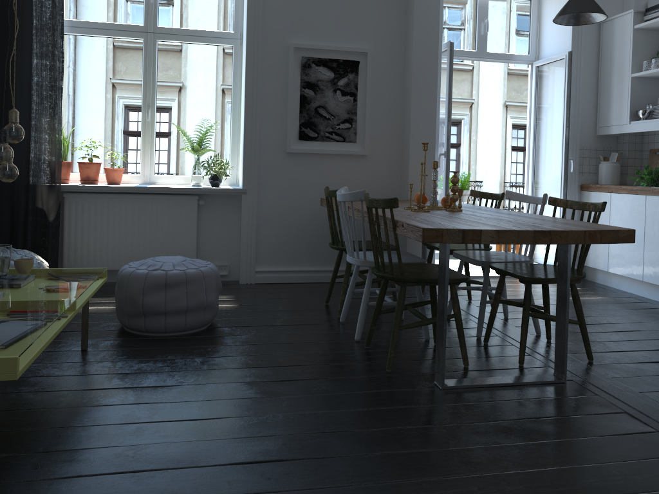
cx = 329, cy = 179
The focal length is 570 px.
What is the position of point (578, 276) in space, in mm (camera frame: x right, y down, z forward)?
(1263, 494, 2870)

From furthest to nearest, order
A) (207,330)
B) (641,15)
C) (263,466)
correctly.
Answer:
(641,15), (207,330), (263,466)

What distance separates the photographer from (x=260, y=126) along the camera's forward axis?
4.59 m

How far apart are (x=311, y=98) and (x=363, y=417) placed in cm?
297

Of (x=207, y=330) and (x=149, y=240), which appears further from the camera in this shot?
(x=149, y=240)

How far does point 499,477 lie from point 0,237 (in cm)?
376

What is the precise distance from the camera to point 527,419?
7.24 ft

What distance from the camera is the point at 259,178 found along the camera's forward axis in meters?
4.60

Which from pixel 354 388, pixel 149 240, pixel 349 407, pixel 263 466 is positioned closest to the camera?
pixel 263 466

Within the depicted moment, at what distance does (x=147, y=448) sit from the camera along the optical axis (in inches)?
74.0

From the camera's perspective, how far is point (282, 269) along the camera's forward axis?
464 centimetres

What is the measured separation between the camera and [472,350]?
303 cm

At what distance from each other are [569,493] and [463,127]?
1267cm

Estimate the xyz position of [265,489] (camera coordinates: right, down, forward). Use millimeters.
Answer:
(-188, 911, 1663)

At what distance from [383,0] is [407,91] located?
80 centimetres

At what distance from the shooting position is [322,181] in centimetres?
471

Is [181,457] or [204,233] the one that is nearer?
[181,457]

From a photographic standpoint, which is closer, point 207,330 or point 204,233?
point 207,330

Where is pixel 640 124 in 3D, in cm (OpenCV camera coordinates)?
(257, -46, 469)

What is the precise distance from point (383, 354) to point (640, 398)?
117cm

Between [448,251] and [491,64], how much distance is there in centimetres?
1236

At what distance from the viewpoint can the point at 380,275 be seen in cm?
277

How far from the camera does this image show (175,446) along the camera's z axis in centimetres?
190
